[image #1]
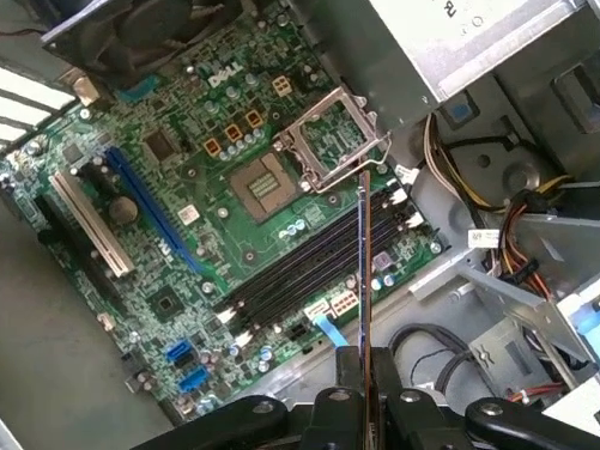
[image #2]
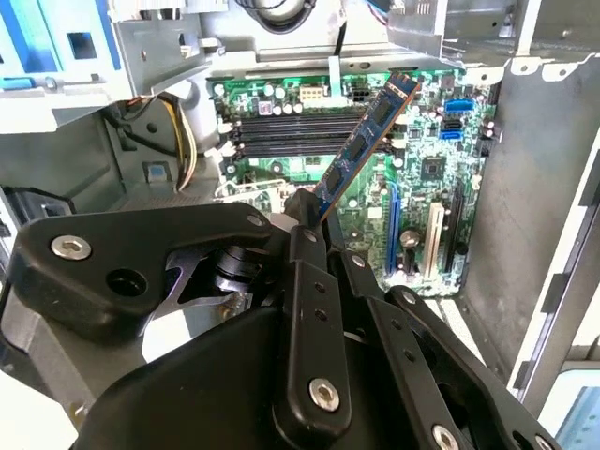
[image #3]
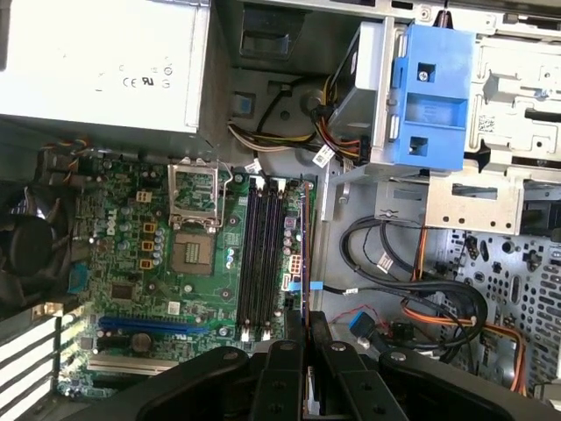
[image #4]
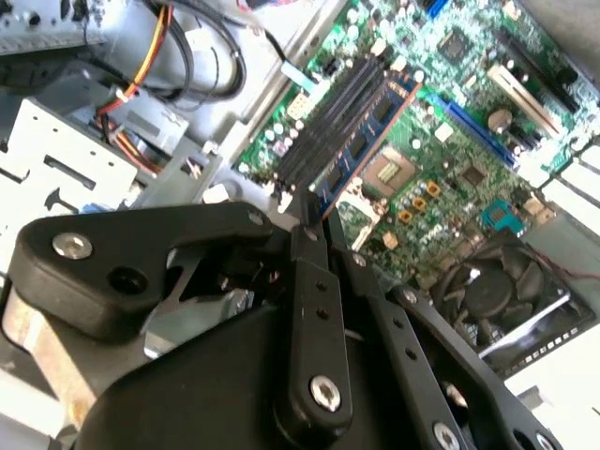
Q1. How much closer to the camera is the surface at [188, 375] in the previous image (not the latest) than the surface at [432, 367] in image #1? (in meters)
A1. 0.273

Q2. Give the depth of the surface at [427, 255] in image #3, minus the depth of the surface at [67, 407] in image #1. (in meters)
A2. 0.087

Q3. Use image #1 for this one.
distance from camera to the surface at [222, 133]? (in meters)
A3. 0.351

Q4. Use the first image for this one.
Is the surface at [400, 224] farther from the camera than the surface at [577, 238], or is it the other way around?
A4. surface at [400, 224]

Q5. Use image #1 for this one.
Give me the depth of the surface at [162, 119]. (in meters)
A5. 0.353

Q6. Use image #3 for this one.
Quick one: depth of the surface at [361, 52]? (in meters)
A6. 0.208

